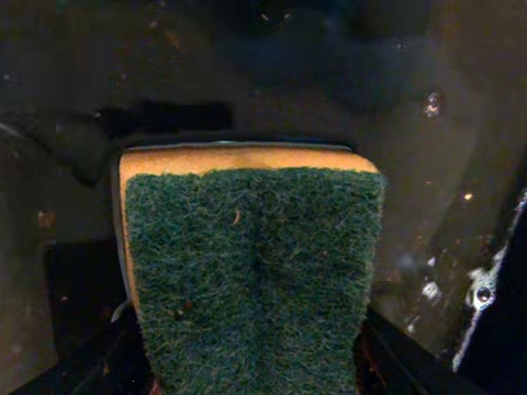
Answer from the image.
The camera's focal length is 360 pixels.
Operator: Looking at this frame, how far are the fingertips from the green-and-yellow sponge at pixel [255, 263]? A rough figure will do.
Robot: About 3 cm
